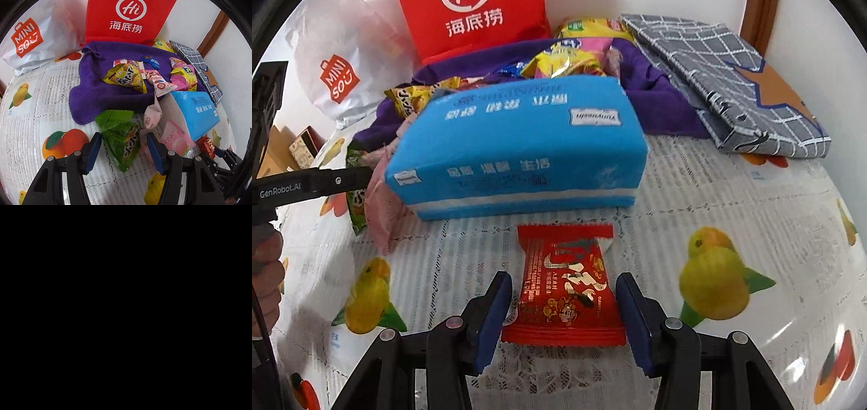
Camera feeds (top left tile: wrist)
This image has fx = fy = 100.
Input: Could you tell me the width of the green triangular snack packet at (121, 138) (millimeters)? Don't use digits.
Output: forty-five millimetres
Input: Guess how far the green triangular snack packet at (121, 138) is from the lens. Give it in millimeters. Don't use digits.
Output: one hundred six millimetres
